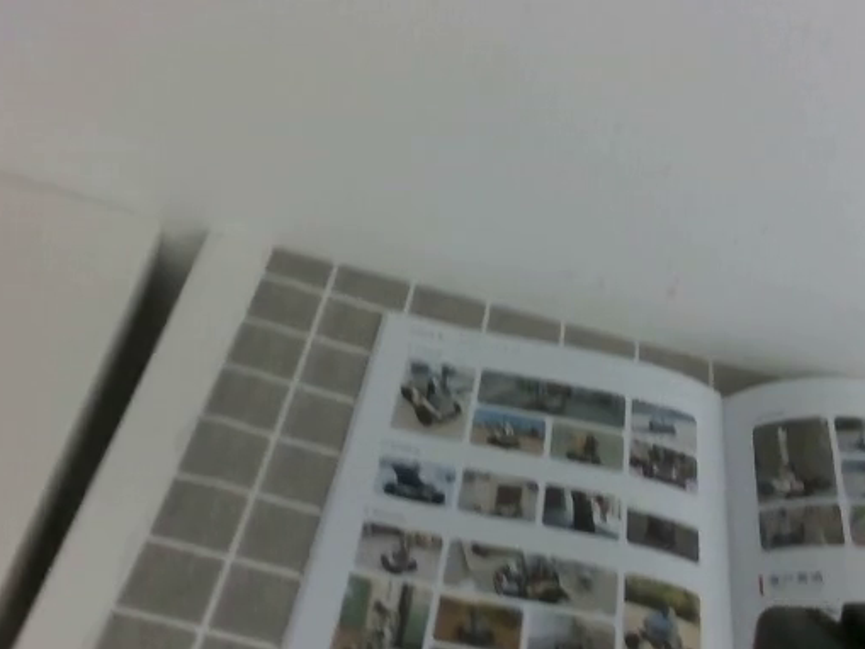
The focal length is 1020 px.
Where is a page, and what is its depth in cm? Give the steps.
Location: (508, 641)
Edges: (320, 530), (730, 635)
Size in the image = √((730 − 320)² + (635 − 530)²) = 423 px
True size ≈ 22.2 cm
Depth = focal length × true size / size in the image = 1020 × 22.2 / 423 = 53.5 cm
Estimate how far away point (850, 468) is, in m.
0.609
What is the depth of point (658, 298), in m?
0.633
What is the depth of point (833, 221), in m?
0.565
